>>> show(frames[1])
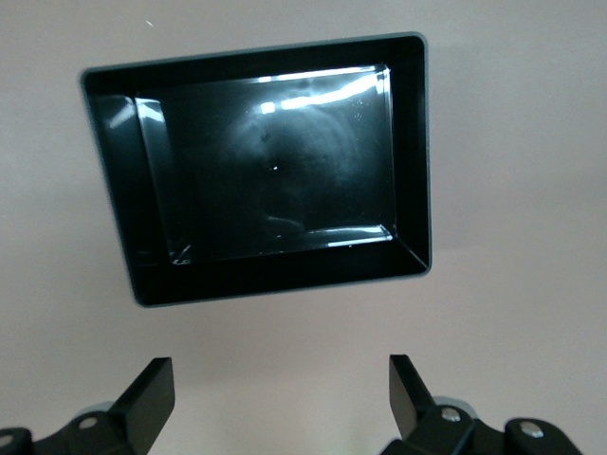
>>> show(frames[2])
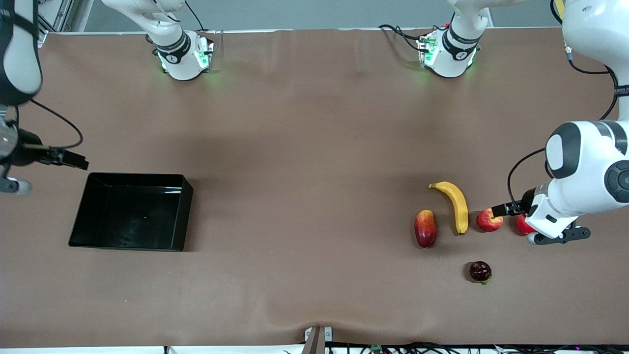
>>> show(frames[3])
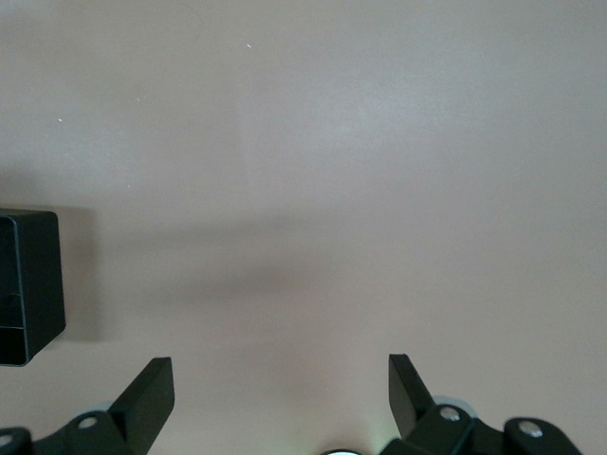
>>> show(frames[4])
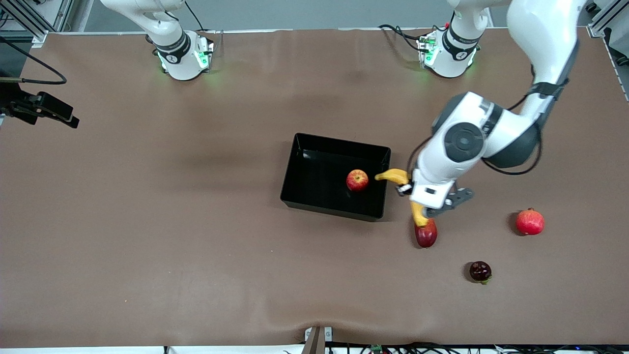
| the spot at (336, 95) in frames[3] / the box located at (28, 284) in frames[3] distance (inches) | 22.1 |
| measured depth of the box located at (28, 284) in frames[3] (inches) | 22.0 |
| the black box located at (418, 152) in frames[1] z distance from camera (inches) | 15.1 |
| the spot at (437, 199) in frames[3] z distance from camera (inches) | 23.9 |
